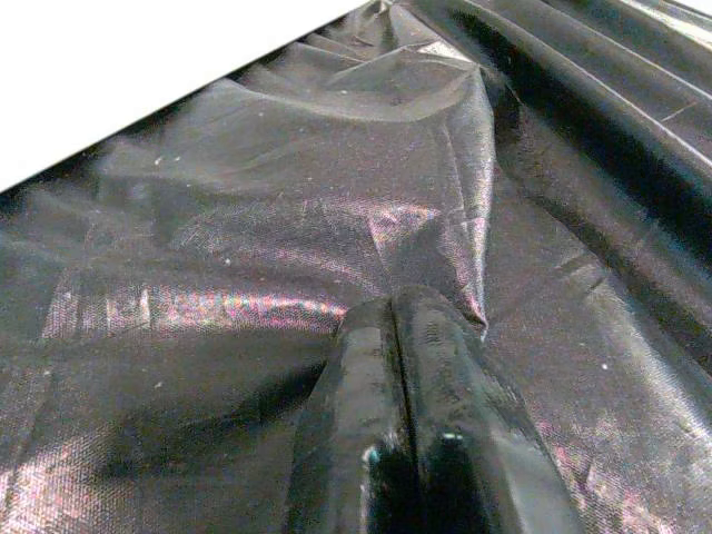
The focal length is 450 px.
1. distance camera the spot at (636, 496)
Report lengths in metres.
About 0.081 m from the camera.
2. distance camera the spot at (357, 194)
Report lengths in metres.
About 0.119 m from the camera.
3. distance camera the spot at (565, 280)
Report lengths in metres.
About 0.113 m from the camera.
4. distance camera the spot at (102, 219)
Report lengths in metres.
About 0.135 m from the camera.
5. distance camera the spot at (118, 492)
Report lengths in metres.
About 0.083 m from the camera.
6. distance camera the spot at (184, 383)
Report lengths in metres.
About 0.096 m from the camera.
